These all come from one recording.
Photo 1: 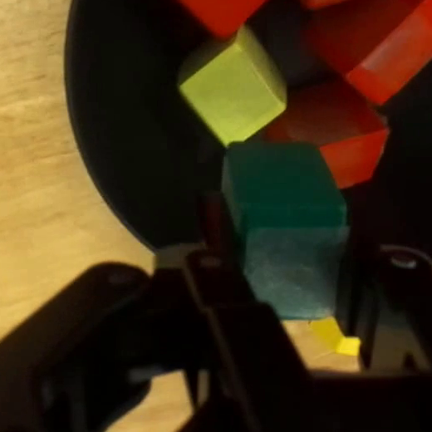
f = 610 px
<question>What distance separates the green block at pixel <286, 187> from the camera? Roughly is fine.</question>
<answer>151 mm.</answer>
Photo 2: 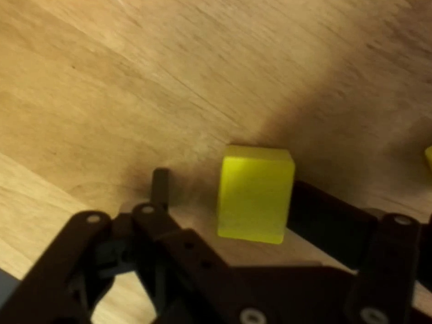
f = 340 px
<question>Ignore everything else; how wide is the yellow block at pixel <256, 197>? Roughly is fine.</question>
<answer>29 mm.</answer>
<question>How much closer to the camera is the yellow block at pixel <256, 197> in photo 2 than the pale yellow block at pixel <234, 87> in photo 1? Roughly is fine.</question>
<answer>90 mm.</answer>
